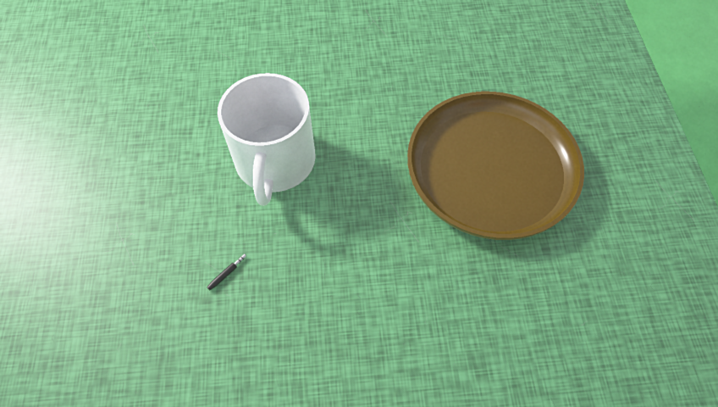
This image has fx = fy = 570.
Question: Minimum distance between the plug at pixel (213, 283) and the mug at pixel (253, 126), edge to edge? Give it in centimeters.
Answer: Around 4.9 centimeters.

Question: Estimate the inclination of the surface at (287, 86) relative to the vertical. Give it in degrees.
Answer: Around 0 degrees.

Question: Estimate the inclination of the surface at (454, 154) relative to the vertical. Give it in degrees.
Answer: Around 90 degrees.

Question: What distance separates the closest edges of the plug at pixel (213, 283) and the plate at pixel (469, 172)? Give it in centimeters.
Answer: Around 17.6 centimeters.

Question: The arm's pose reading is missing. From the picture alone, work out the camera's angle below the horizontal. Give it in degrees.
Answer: Around 61 degrees.

